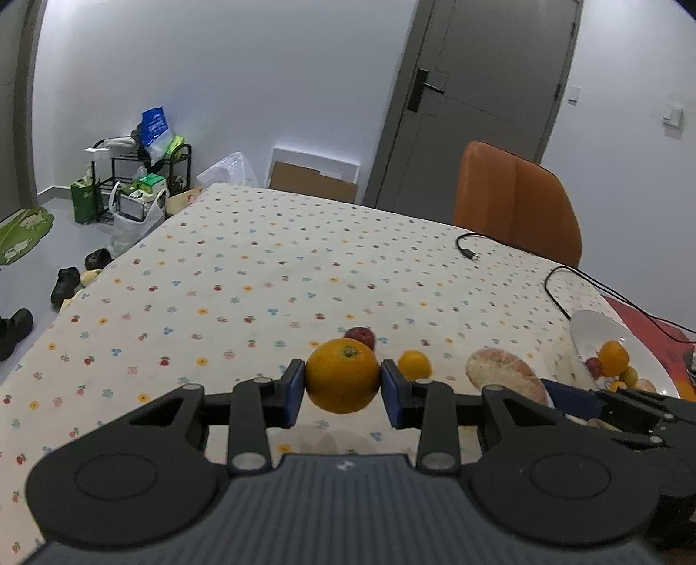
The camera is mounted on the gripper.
- closest between the table at (261, 278) and point (141, 171): the table at (261, 278)
- point (429, 553) z-depth: 36 mm
- Euclidean distance the dimpled rind at (342, 376) to the table at (261, 278): 174 mm
- point (326, 192) farther than point (92, 336) by: 1419 mm
- spatial distance point (426, 101) to point (141, 171): 1528 mm
